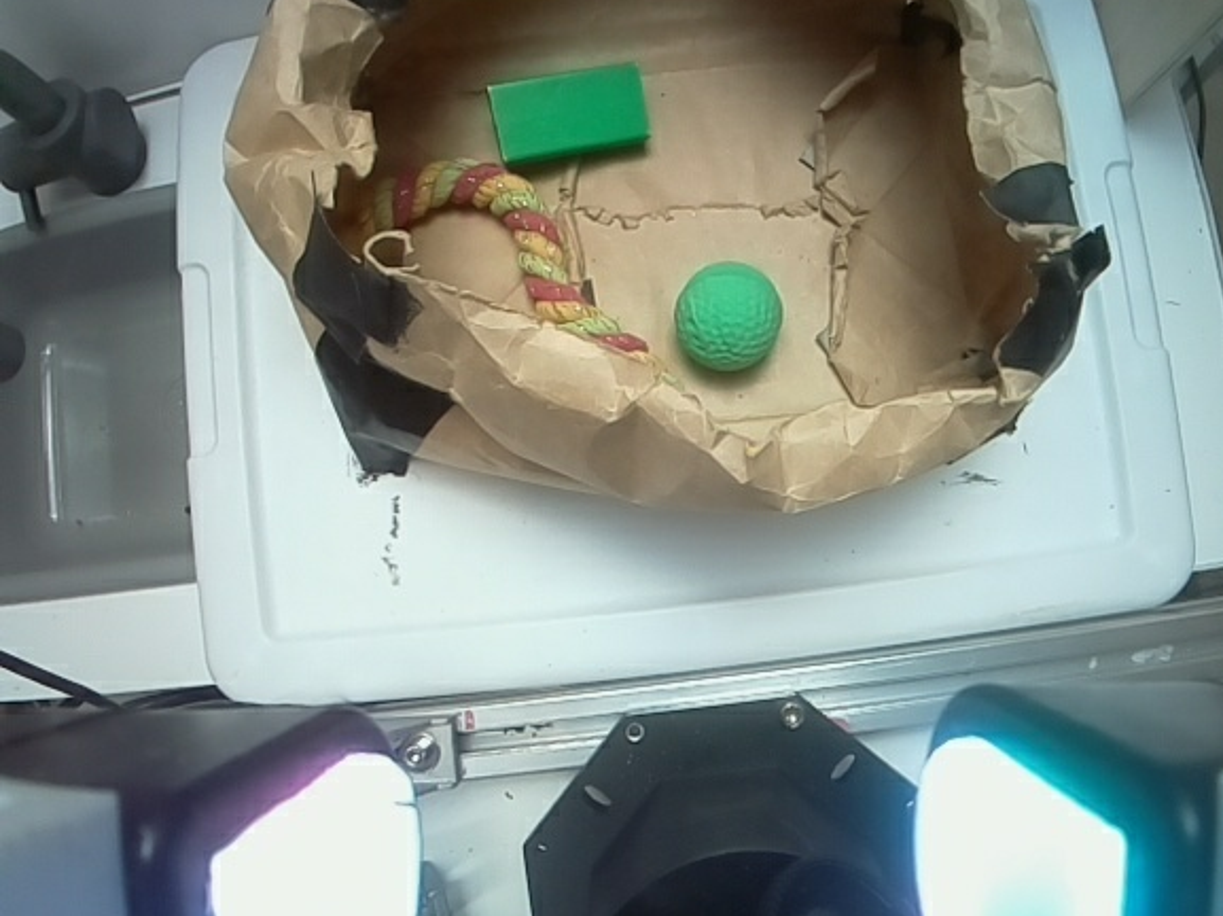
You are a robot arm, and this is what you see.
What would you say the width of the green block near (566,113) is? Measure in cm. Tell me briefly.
The green block near (566,113) measures 3.5 centimetres across.
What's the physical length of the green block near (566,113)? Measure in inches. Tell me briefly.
The maximum extent of the green block near (566,113) is roughly 2.5 inches.
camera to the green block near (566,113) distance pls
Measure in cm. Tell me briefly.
The range from the camera to the green block near (566,113) is 27.9 centimetres.
